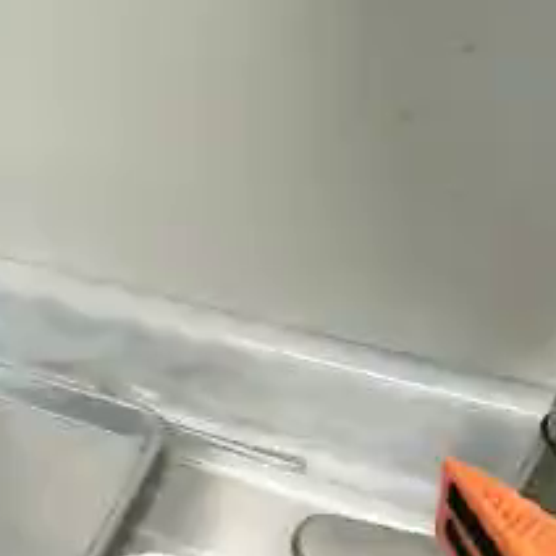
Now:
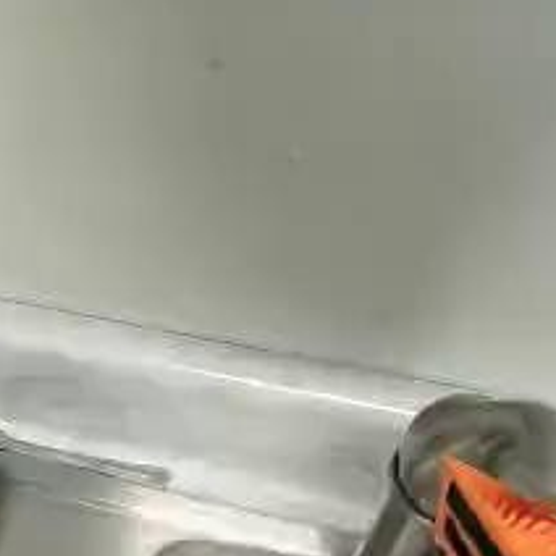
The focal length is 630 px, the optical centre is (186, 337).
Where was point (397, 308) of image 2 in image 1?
[526, 320]
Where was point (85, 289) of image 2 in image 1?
[253, 295]
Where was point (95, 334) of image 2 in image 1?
[256, 333]
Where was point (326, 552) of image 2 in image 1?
hidden
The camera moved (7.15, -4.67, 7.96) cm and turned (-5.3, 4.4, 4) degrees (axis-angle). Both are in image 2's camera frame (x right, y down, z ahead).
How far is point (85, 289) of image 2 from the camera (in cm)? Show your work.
Match in image 1: (253, 295)
Lens distortion: small
With the camera's turn undone = (253, 295) rotated by (5.3, -4.4, -4) degrees = (200, 233)
Shift in x = 200 - 85 = 115 px
Pixels from centre = 200 - 186 = 14 px
Depth = (focal length × move right - pixels from centre × move ahead) / shift = (630 × 7.15 - 14 × 7.96) / 115 = (4504.5 - 111.44) / 115 = 4393.06 / 115 = 38.2 cm
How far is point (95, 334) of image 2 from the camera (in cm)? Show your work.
Match in image 1: (256, 333)
Lens distortion: small
With the camera's turn undone = (256, 333) rotated by (5.3, -4.4, -4) degrees = (205, 272)
Shift in x = 205 - 95 = 110 px
Pixels from centre = 205 - 186 = 19 px
Depth = (focal length × move right - pixels from centre × move ahead) / shift = (630 × 7.15 - 19 × 7.96) / 110 = (4504.5 - 151.24) / 110 = 4353.26 / 110 = 39.6 cm
